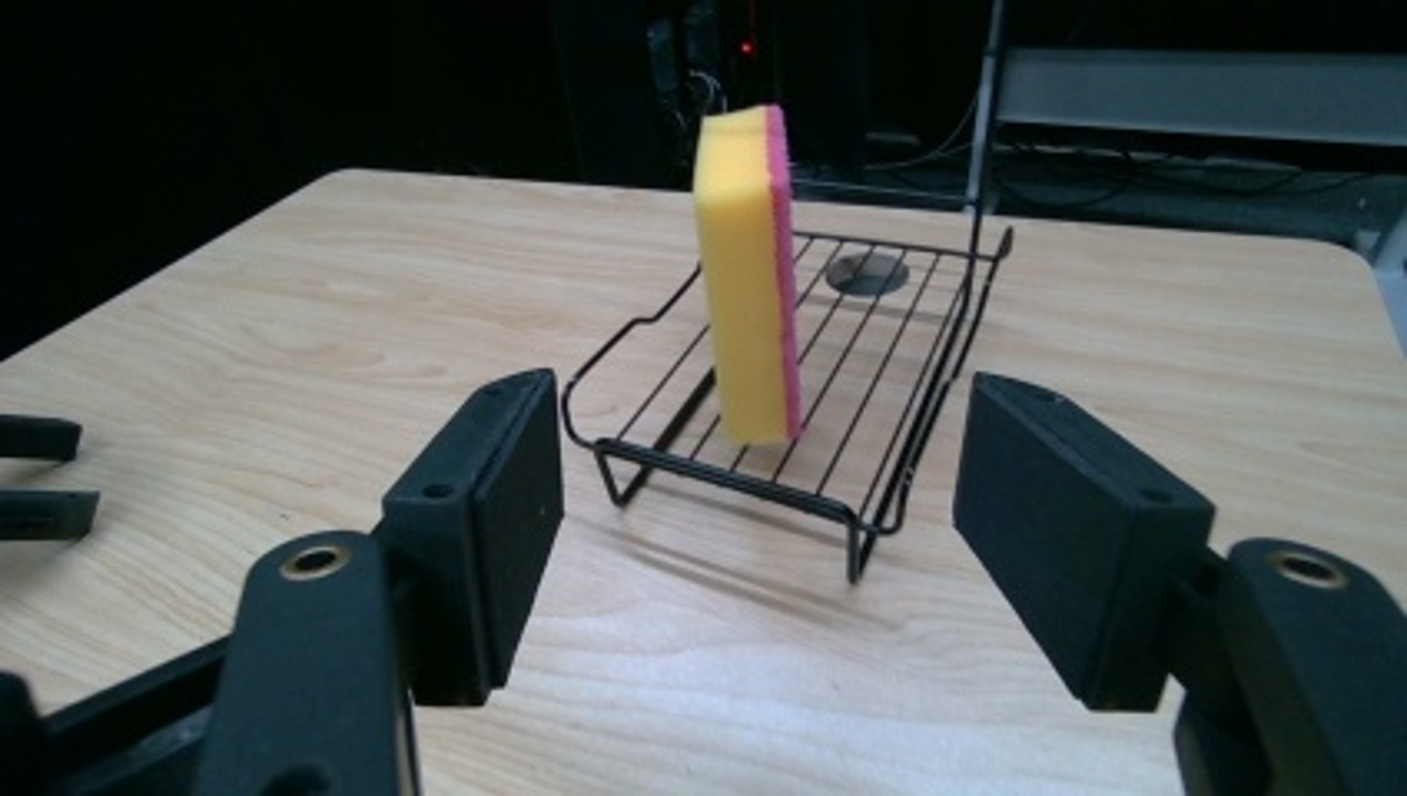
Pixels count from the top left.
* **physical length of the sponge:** 12.2 cm.
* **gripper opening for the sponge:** 2.9 cm.
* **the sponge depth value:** 22.9 cm.
